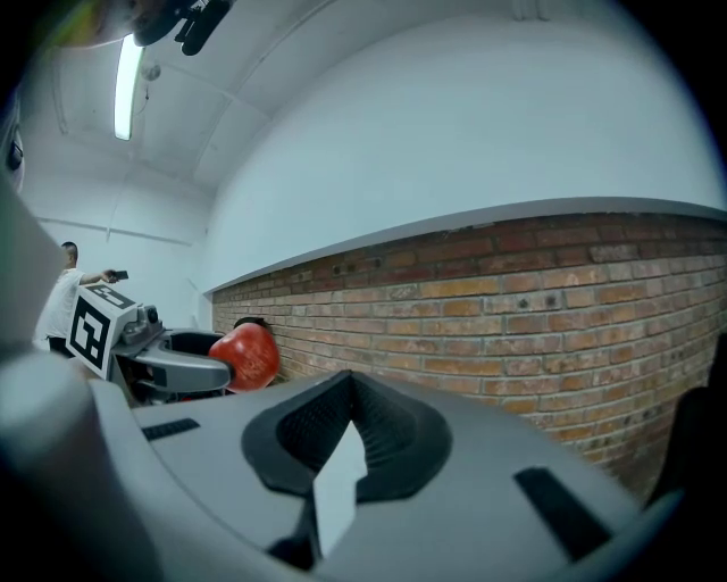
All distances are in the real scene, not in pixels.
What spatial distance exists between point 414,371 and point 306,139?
1.180 metres

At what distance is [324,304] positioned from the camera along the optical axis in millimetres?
722

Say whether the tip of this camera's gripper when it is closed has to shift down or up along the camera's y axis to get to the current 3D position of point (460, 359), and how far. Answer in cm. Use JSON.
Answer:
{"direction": "down", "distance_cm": 14.8}

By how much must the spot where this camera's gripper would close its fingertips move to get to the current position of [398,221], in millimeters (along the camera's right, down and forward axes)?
(101, -235, 323)

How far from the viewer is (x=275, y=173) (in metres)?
0.827

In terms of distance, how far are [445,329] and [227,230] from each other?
1674 mm

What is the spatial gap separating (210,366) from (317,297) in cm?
63.5

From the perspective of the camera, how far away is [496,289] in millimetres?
405

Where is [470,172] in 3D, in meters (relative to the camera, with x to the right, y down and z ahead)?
(0.271, -0.294, 0.337)

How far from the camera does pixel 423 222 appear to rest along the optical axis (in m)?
0.409

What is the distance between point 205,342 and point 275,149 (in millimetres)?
1314

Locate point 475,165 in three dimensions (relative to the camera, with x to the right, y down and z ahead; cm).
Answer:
(28.5, -31.4, 33.0)

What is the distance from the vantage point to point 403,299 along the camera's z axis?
548mm

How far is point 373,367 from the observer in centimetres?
57.8

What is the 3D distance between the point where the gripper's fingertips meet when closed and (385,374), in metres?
0.510

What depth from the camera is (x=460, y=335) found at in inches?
17.54

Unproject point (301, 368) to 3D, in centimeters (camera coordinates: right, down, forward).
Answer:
(-29.3, 38.1, 76.1)

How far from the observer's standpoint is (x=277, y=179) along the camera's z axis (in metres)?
0.800

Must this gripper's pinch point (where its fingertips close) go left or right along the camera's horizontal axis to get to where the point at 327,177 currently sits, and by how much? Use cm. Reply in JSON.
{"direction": "left", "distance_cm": 12.6}

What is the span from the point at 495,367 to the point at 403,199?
52.9cm

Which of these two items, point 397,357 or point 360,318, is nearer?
point 397,357

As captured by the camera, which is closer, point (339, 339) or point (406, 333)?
point (406, 333)

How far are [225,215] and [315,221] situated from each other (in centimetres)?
140.4

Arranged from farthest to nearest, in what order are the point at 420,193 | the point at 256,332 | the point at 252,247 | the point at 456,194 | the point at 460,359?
the point at 252,247, the point at 460,359, the point at 420,193, the point at 456,194, the point at 256,332

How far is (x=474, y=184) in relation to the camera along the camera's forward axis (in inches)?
13.08

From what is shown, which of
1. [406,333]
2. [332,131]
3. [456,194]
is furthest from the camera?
[332,131]

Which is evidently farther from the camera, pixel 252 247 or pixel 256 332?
pixel 252 247
